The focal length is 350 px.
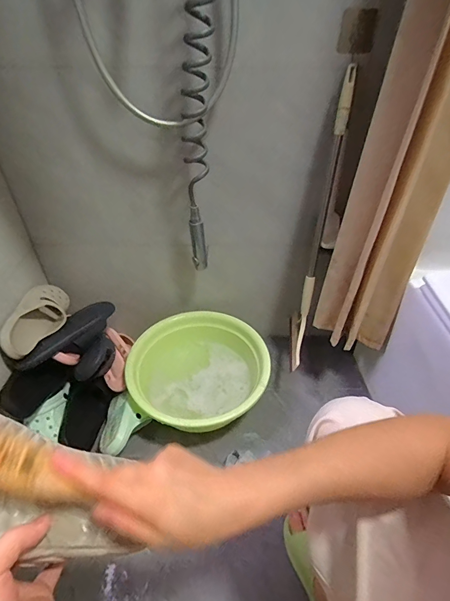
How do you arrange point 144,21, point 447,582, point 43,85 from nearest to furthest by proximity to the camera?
point 447,582
point 144,21
point 43,85

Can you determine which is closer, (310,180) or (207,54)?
(207,54)

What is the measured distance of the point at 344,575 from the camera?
40.7cm

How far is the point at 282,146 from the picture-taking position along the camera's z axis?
0.784 m

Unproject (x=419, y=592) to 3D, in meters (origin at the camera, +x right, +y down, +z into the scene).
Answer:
(0.198, 0.297, 0.360)

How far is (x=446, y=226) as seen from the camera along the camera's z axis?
2.589 feet

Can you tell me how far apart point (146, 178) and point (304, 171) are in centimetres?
36.7

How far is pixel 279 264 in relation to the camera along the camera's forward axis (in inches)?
39.43

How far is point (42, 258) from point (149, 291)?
0.300 m

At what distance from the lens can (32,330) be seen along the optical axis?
84.1cm

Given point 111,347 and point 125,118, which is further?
point 111,347

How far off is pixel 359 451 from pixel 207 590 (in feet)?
1.755

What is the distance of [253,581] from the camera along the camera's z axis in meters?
0.669

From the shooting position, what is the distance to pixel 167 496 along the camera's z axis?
0.286 m

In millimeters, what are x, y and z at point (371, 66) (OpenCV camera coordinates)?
(294, -468, 710)

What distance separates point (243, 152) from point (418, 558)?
78.4 centimetres

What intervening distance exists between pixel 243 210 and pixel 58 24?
52.5 cm

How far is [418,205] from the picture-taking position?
0.639 meters

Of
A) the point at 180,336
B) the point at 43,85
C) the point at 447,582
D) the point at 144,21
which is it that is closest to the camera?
the point at 447,582

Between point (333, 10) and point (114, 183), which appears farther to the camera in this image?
point (114, 183)

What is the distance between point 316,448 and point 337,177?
2.225 feet

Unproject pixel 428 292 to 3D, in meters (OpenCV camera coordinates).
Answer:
(0.385, -0.014, 0.669)

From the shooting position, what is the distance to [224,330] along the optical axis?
103.6 centimetres
